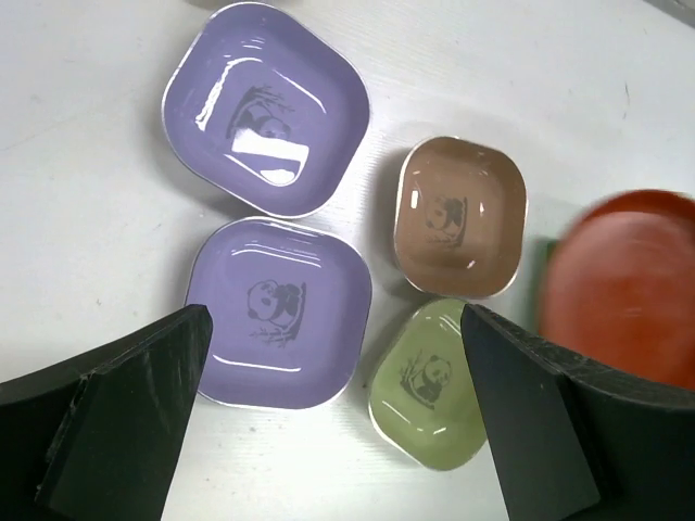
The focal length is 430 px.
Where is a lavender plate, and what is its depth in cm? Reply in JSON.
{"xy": [266, 107], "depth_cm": 34.8}
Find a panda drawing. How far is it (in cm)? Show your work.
Pixel: (276, 304)
Opposite edges: (270, 343), (278, 284)
Apparent size = √((278 − 270)² + (343 − 284)²) = 60 px
Physical size ≈ 5.0 cm
Depth = focal length × physical size / apparent size = 430 × 5.0 / 60 = 35.8 cm
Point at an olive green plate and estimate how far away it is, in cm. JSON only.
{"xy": [424, 404], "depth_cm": 41.7}
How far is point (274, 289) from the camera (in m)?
0.356
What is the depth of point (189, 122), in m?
0.319
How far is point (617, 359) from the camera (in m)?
0.384
